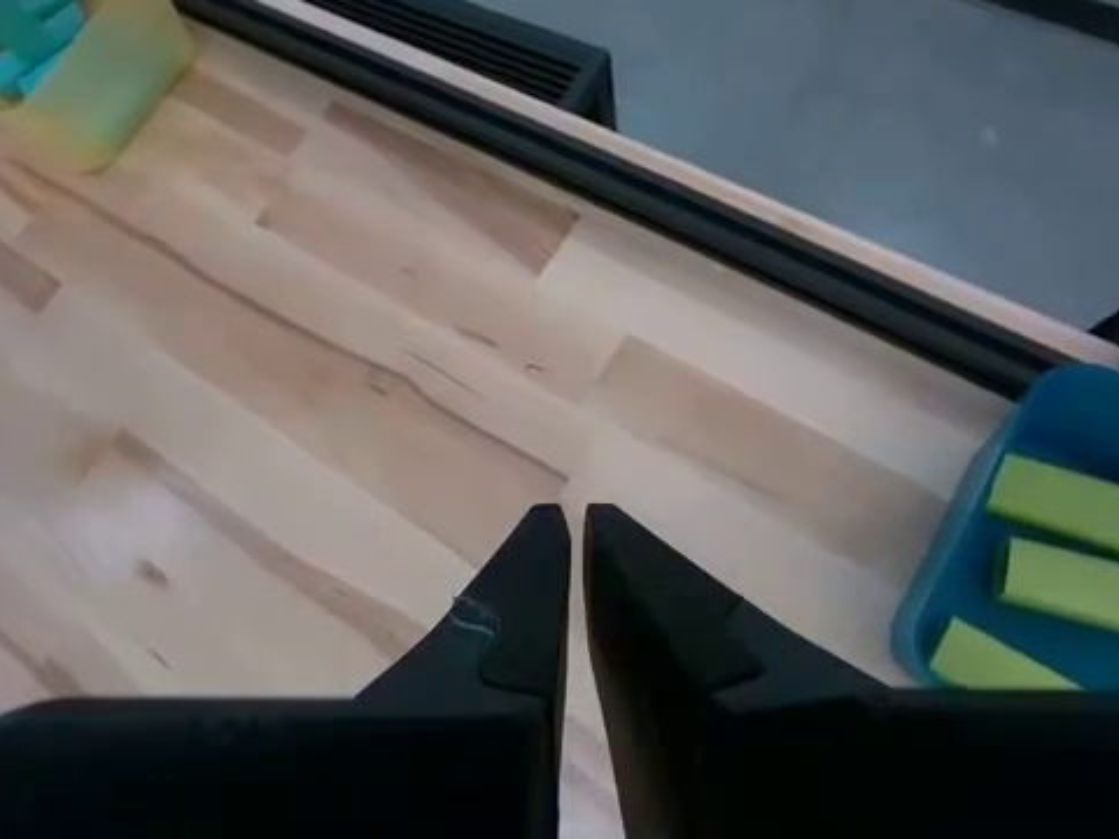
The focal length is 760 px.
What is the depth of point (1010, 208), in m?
1.201
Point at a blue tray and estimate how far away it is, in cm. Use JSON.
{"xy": [1096, 422], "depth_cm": 27.4}
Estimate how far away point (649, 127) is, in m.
1.369
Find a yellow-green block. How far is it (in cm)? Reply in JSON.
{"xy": [1057, 499], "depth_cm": 29.4}
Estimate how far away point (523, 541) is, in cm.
9.1
